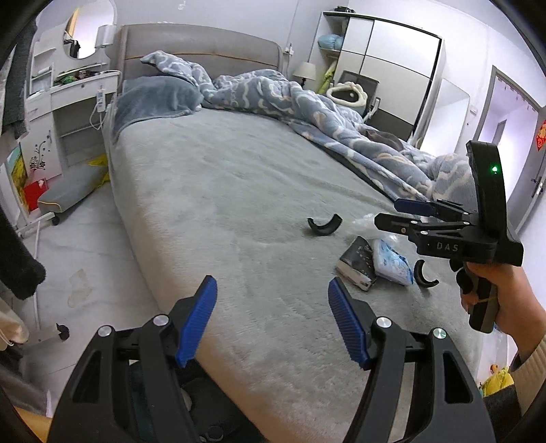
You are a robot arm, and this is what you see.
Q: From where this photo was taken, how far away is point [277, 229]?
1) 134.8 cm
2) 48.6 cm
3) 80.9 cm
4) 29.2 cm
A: 4)
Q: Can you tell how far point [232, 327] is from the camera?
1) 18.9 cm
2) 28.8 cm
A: 1)
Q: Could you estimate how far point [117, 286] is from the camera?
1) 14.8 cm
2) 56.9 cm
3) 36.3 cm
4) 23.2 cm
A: 2)
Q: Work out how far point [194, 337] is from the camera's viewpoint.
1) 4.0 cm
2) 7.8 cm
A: 2)
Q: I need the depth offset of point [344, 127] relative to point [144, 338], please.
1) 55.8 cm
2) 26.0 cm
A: 1)
